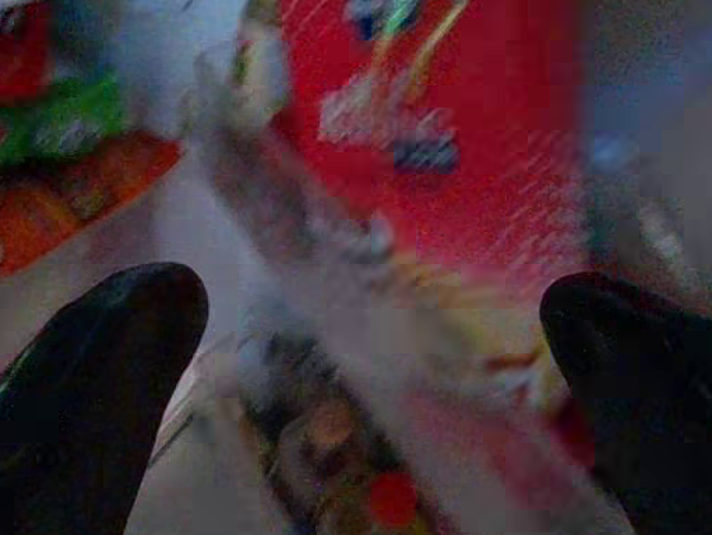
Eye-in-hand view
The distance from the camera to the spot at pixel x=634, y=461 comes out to eight centimetres.
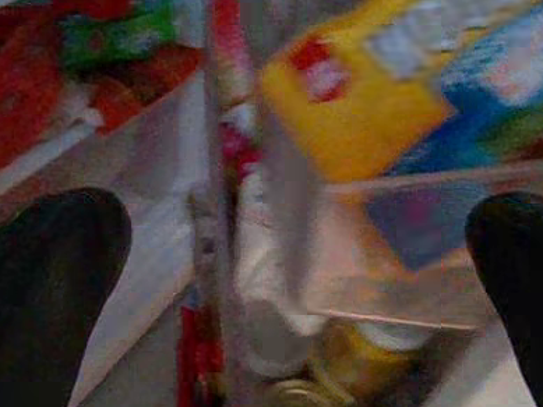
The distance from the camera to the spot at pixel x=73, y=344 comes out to eight centimetres.
